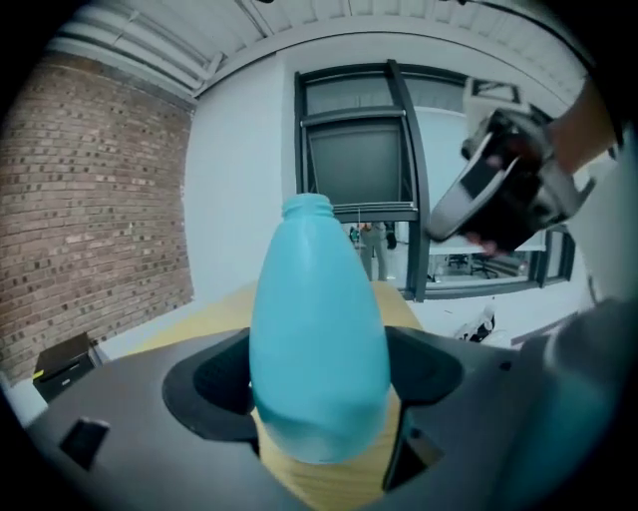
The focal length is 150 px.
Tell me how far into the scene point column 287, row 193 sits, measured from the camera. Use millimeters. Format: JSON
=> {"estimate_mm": 1004}
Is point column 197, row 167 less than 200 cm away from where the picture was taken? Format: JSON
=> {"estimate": true}
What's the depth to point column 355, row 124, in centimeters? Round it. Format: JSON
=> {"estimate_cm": 104}
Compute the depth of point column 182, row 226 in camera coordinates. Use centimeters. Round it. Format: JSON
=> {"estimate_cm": 121}
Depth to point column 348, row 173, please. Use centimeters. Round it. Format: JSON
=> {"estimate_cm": 127}
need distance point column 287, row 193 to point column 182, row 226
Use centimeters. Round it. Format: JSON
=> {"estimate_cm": 118}
